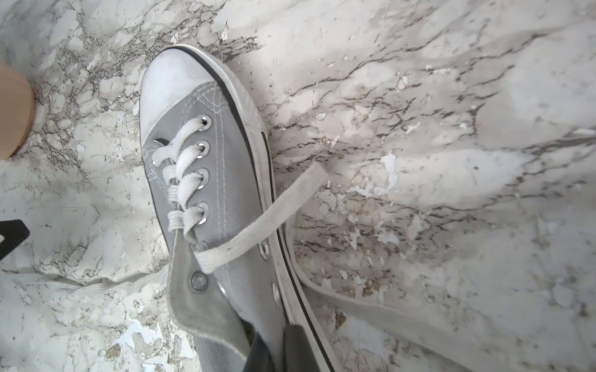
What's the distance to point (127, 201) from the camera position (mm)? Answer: ~202 millimeters
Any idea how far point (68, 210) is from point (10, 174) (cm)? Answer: ~13.9 centimeters
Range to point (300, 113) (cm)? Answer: ~16.4 centimeters
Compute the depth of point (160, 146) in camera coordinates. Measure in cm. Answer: ~12.9 centimeters
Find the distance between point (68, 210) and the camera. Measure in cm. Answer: ~22.7 centimeters
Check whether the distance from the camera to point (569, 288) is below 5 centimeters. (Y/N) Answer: N
